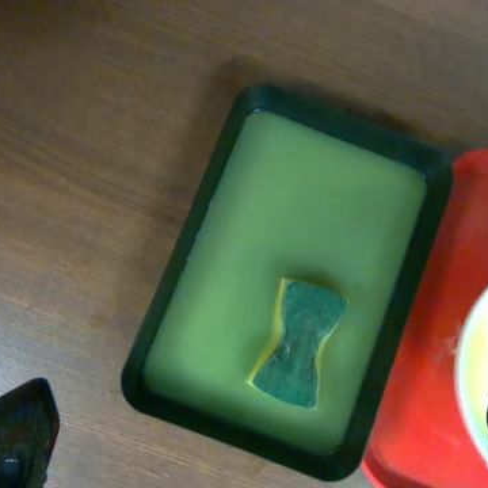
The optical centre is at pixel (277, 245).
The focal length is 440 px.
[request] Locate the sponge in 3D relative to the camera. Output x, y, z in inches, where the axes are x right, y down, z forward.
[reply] (1.1, 1.9, 14.1)
